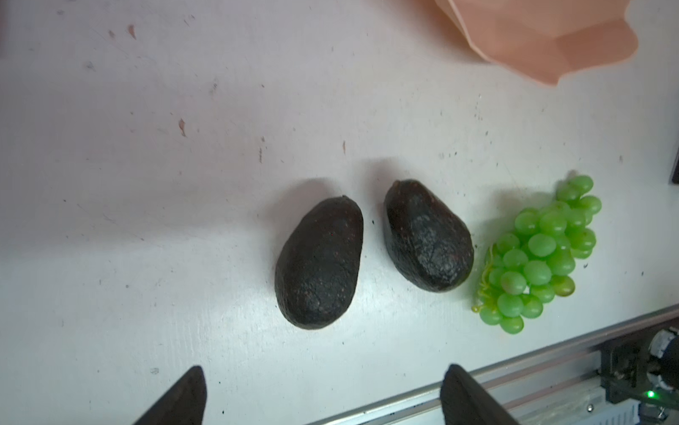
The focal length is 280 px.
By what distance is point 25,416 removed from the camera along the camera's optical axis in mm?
171

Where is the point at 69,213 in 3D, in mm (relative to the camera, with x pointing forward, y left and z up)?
(176, 178, -1)

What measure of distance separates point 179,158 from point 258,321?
12.9cm

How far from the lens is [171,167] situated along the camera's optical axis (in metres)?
0.195

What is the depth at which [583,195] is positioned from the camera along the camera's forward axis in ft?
1.086

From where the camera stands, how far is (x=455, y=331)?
0.283 metres

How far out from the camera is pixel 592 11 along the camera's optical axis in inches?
10.75

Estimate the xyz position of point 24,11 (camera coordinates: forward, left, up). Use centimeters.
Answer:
(16.5, 19.3, 11.5)

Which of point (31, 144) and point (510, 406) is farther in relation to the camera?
point (510, 406)

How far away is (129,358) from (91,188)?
0.114 m

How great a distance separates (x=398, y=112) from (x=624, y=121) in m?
0.289

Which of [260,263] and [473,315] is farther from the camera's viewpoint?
[473,315]

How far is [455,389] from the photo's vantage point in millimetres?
86

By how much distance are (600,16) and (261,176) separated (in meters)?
0.323

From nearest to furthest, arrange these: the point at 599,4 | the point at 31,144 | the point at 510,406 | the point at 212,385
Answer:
the point at 31,144, the point at 212,385, the point at 599,4, the point at 510,406

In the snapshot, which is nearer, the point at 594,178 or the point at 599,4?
the point at 599,4

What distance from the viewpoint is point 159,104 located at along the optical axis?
0.192m

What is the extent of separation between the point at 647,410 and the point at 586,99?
37.1 cm

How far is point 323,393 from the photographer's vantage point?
0.787ft

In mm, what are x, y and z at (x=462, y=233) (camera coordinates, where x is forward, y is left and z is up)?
(217, -91, -15)

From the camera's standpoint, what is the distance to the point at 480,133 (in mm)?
281

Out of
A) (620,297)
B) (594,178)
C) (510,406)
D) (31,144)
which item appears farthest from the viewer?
(620,297)

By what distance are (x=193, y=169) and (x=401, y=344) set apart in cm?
22.8
